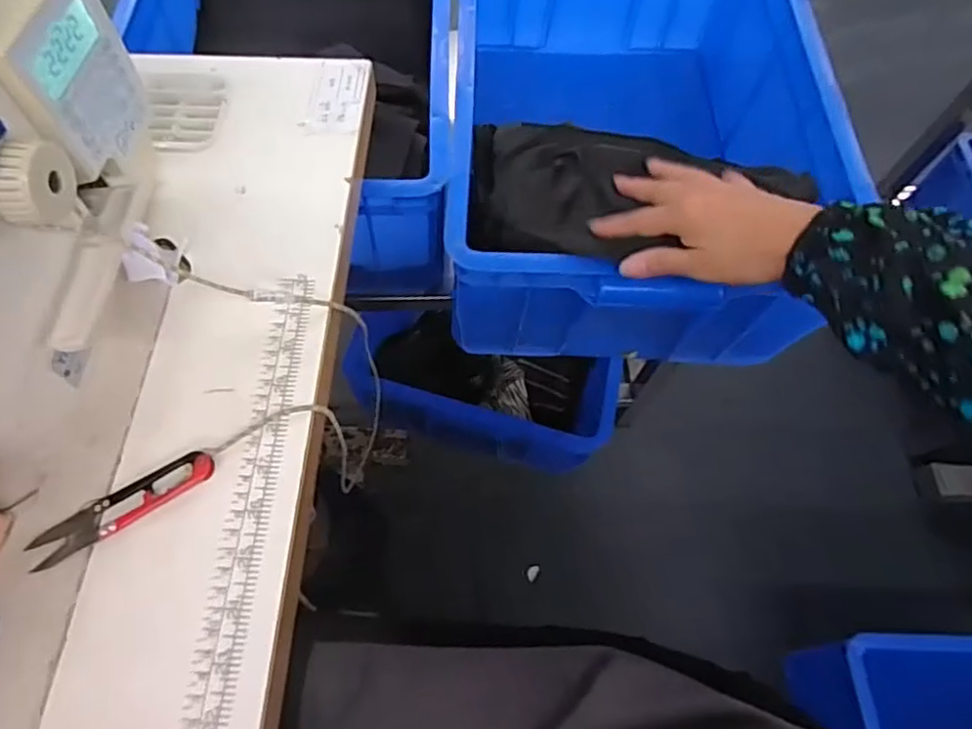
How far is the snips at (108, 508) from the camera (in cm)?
36.1
